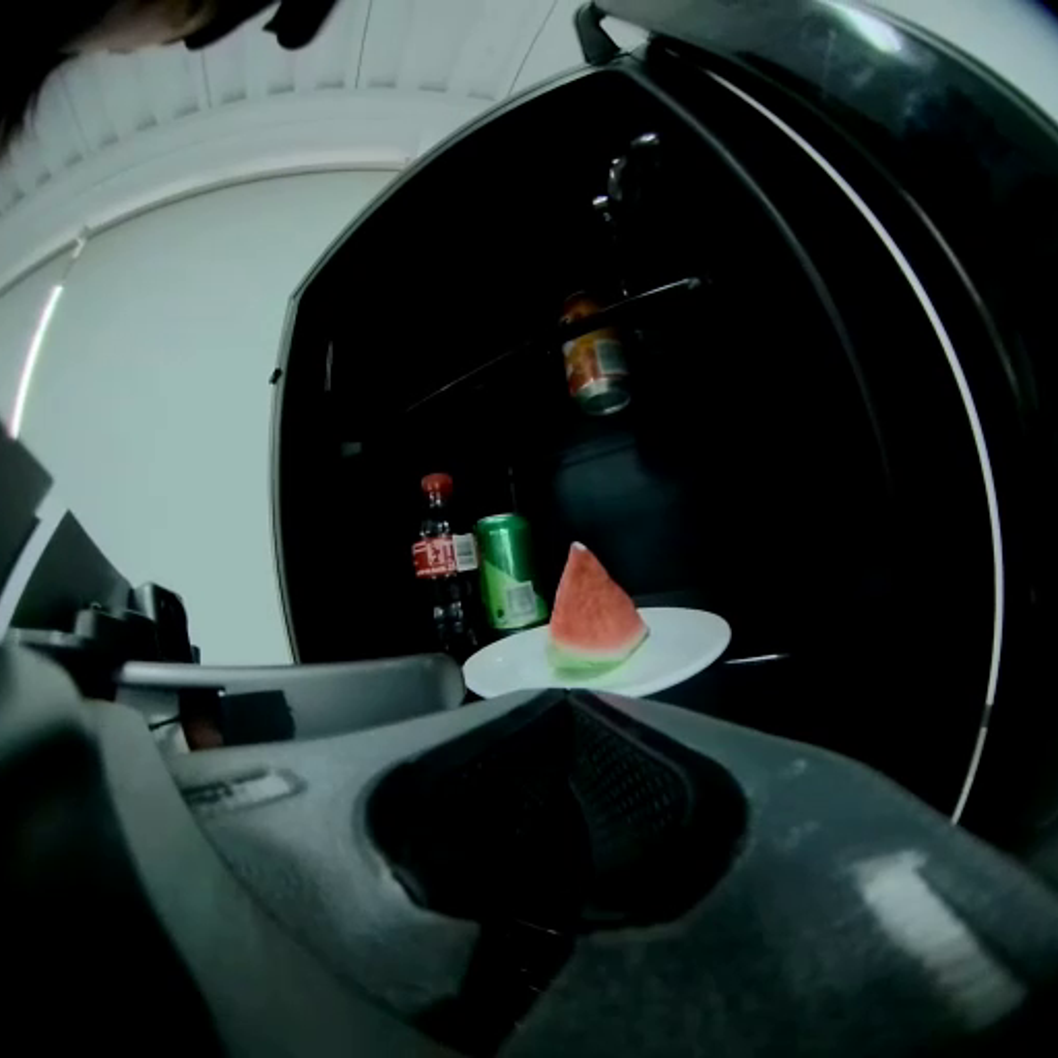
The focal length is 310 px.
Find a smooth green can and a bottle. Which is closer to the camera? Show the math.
Smooth green can: at (511, 596), depth ~ 28.8 cm
Bottle: at (447, 563), depth ~ 24.8 cm
Depths: 24.8 < 28.8
Closer to the camera: bottle
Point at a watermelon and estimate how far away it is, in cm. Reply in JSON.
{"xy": [612, 614], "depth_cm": 17.6}
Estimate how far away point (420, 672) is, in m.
0.099
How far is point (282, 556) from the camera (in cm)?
18.3
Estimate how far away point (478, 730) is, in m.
0.071
